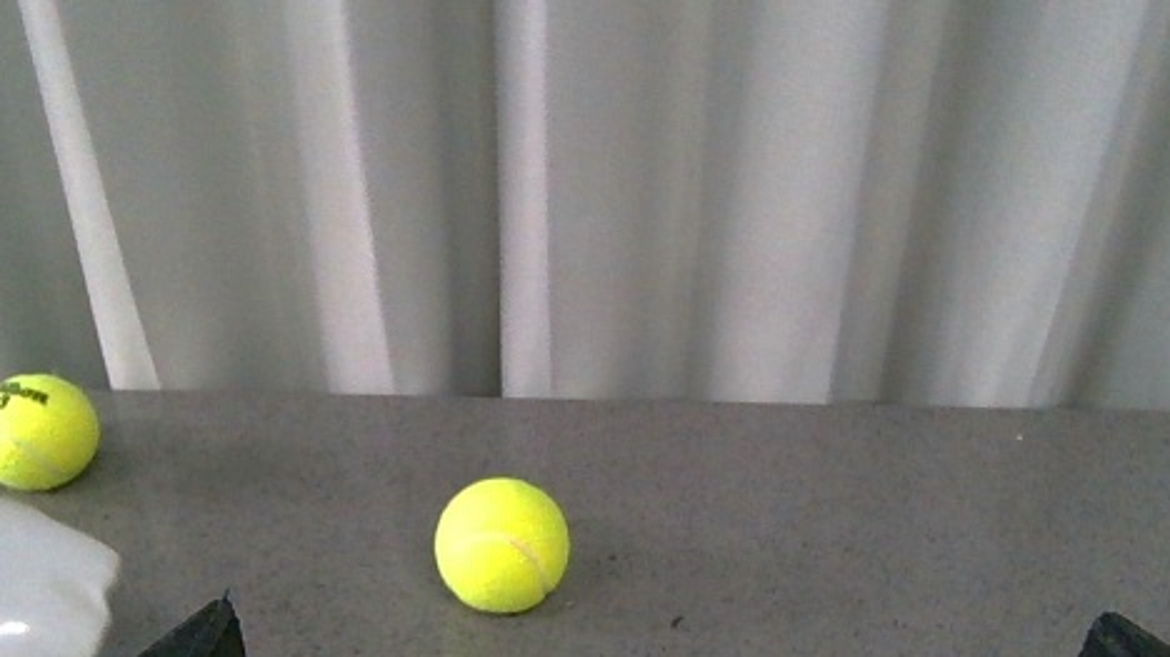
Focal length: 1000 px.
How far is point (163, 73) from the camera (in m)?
0.605
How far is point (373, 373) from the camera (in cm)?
70.2
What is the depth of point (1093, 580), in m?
0.541
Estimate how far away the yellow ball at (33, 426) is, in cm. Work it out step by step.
Real size: about 6.7 cm
Edge pixels: (33, 375), (33, 490)
Size in the image = 490 - 375 = 115 px
Distance = focal length * real size / size in the image = 1000 * 6.7 / 115 = 58.3 cm
